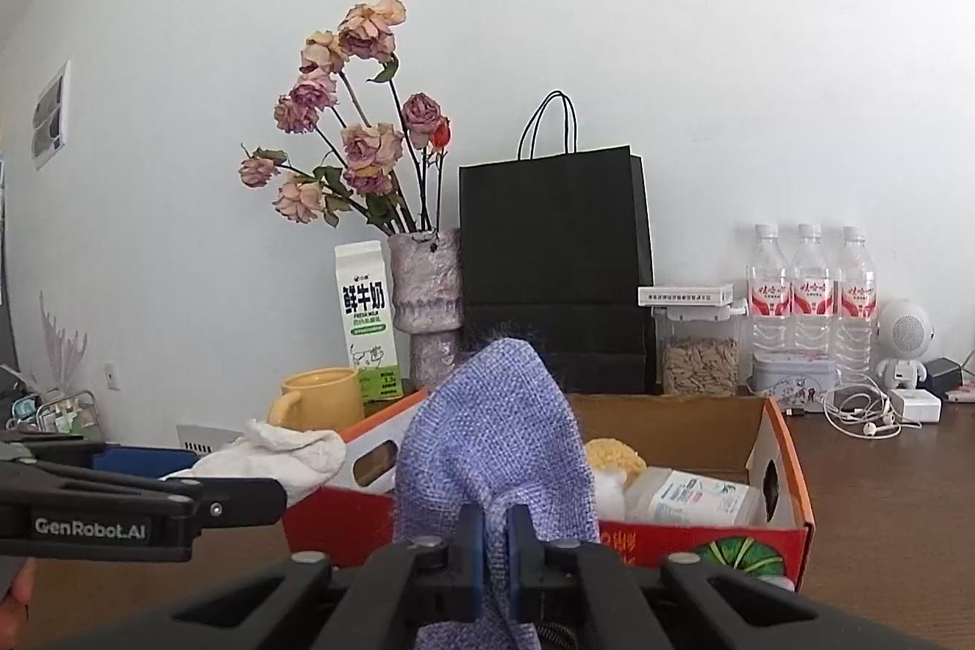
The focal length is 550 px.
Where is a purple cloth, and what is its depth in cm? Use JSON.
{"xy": [493, 440], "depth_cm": 14.9}
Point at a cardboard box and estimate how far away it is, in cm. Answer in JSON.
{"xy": [739, 440], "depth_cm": 43.1}
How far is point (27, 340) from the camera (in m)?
1.778
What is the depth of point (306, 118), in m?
0.696
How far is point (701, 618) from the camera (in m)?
0.068
